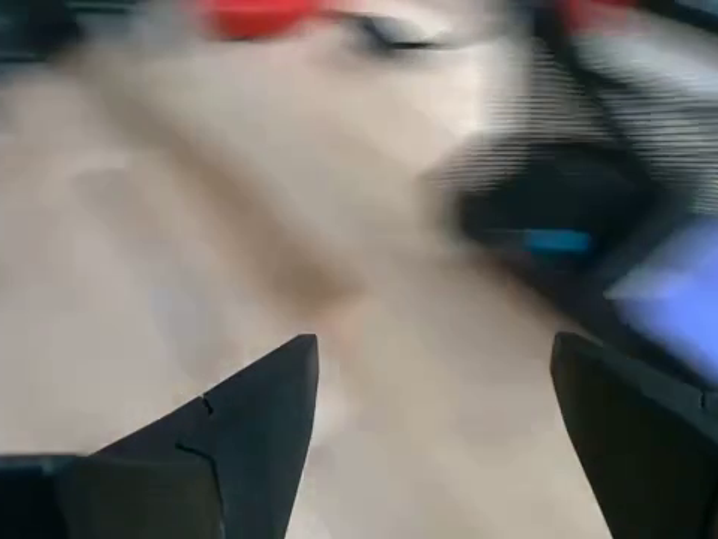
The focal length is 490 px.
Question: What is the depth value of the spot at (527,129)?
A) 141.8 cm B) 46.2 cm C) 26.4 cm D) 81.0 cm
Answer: C) 26.4 cm

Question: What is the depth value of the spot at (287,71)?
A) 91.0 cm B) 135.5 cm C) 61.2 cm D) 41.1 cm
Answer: D) 41.1 cm

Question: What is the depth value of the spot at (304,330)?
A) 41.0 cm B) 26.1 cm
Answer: B) 26.1 cm

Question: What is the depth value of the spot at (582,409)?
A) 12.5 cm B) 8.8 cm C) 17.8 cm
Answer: B) 8.8 cm

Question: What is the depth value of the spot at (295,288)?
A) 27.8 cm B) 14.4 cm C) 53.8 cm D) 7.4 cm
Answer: A) 27.8 cm

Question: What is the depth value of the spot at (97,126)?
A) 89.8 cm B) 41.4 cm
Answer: B) 41.4 cm

